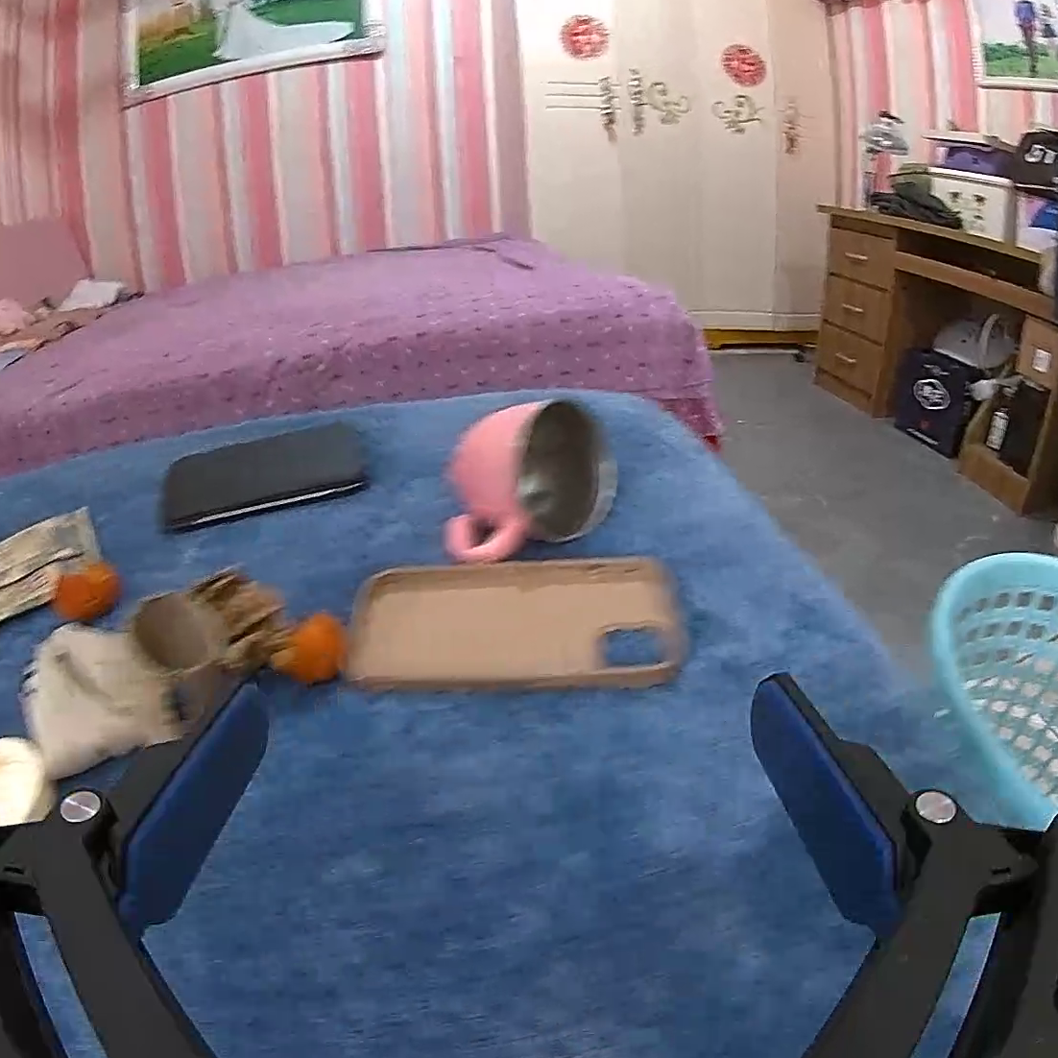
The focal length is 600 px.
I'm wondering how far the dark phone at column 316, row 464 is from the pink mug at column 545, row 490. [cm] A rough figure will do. Approximately 16 cm
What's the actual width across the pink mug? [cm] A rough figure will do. Approximately 9 cm
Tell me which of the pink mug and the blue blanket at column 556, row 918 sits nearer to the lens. The blue blanket
